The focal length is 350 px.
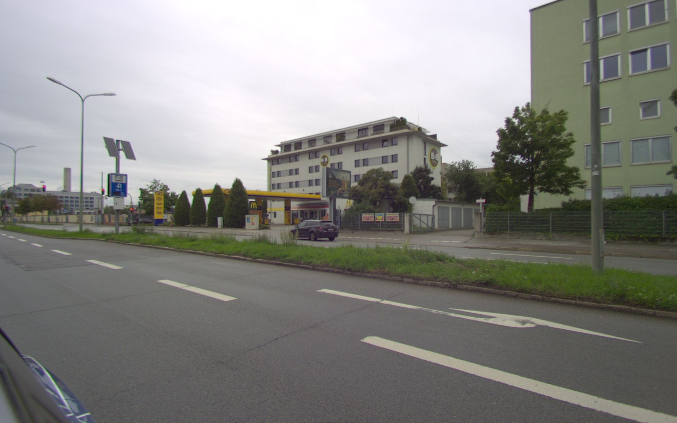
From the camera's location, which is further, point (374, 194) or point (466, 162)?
point (466, 162)

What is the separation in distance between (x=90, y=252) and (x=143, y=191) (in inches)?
2145

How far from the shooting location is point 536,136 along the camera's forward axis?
19.8m

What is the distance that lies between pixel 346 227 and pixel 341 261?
22.7m

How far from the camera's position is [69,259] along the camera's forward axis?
1260 centimetres

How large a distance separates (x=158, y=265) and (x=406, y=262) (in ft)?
24.4

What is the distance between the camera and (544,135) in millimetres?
20701

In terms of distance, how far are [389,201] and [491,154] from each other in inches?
560

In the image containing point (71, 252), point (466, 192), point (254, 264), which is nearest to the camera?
point (254, 264)

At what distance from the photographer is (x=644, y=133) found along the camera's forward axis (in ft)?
83.7

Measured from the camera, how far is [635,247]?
16706 millimetres

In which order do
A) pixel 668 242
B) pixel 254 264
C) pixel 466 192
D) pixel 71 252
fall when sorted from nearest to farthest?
pixel 254 264 → pixel 71 252 → pixel 668 242 → pixel 466 192

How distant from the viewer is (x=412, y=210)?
110 feet

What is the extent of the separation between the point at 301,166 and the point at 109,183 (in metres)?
53.4

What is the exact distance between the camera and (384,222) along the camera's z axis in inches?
1201

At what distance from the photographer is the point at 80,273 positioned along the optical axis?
9.35 meters

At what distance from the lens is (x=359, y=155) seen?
211 ft

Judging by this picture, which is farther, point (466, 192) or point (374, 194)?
point (466, 192)

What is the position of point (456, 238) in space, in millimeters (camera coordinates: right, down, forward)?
(8372, 1837, 23829)

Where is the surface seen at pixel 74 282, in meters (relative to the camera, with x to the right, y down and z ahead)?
(-5.86, 1.59, 7.98)

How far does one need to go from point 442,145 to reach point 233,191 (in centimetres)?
4080

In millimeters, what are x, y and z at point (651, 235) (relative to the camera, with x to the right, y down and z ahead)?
(16197, 1245, 17908)

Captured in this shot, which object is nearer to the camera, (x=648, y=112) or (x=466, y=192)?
(x=648, y=112)
